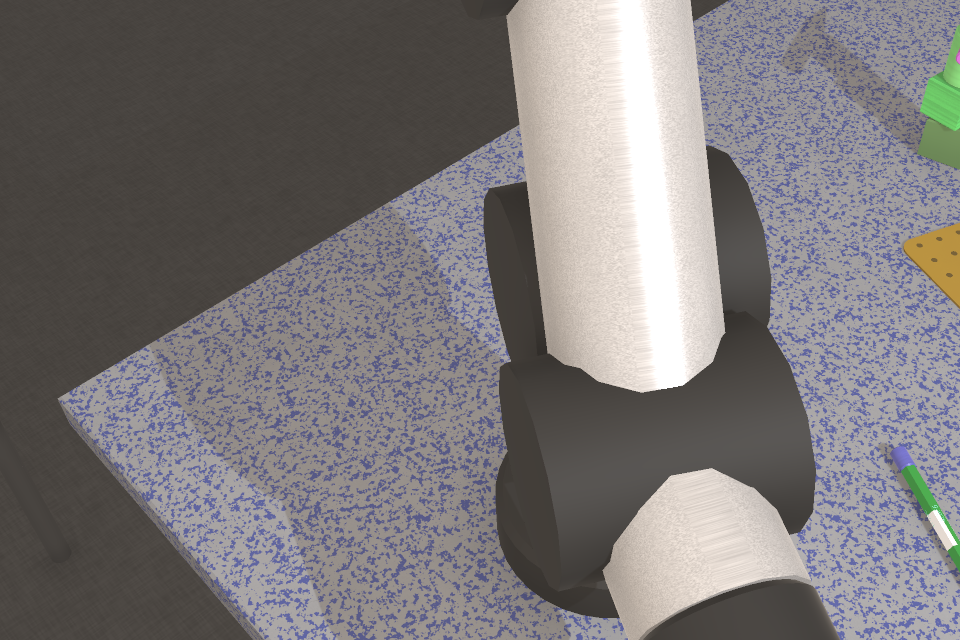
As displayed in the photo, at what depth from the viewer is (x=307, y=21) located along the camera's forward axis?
253.0cm

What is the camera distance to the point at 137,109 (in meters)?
2.327

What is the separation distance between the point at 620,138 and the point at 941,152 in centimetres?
49.3

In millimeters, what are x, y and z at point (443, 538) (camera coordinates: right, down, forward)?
(-19, 116, 611)

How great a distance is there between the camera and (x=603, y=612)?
0.566 meters

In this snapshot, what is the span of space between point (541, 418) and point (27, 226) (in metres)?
1.900

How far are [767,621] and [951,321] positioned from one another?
15.68 inches

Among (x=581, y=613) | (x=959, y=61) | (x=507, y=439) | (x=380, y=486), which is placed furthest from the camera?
(x=959, y=61)

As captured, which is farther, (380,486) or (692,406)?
(380,486)

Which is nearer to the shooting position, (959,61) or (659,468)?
(659,468)

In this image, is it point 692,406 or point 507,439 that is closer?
point 692,406

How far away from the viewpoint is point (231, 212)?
82.26 inches

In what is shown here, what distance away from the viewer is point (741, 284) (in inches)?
17.41

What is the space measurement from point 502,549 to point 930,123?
43.7 cm

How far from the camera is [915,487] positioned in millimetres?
611

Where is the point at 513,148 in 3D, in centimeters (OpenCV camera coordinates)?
(2.4, -12.5, 84.1)

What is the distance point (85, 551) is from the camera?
159.7cm

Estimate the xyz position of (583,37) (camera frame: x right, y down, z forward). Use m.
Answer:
(0.035, -0.096, 0.392)

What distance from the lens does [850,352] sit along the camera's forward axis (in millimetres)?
689

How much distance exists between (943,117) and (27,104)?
6.656 ft

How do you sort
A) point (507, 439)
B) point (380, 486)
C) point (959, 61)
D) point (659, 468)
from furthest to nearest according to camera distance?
point (959, 61) → point (380, 486) → point (507, 439) → point (659, 468)

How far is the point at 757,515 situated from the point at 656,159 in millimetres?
127

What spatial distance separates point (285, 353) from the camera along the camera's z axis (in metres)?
0.710
